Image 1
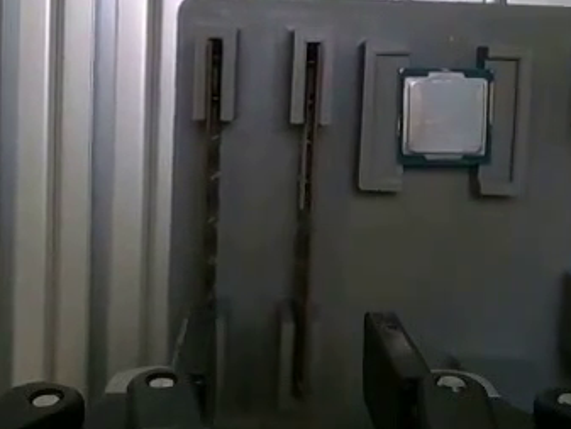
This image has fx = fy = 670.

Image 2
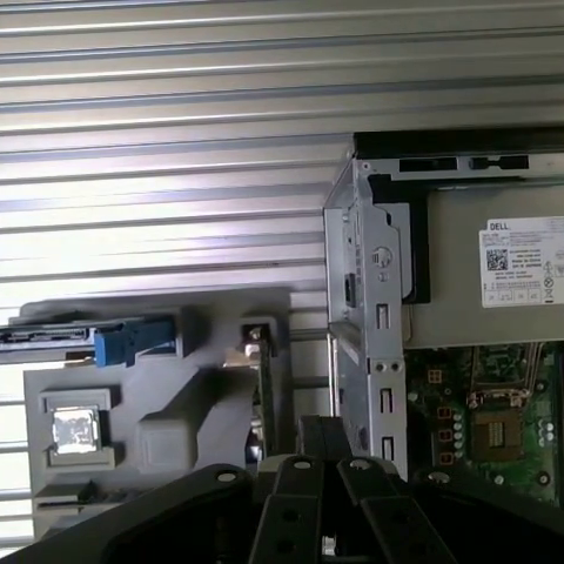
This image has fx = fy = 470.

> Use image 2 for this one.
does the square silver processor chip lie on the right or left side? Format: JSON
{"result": "left"}
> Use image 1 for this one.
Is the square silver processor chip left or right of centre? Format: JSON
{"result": "right"}
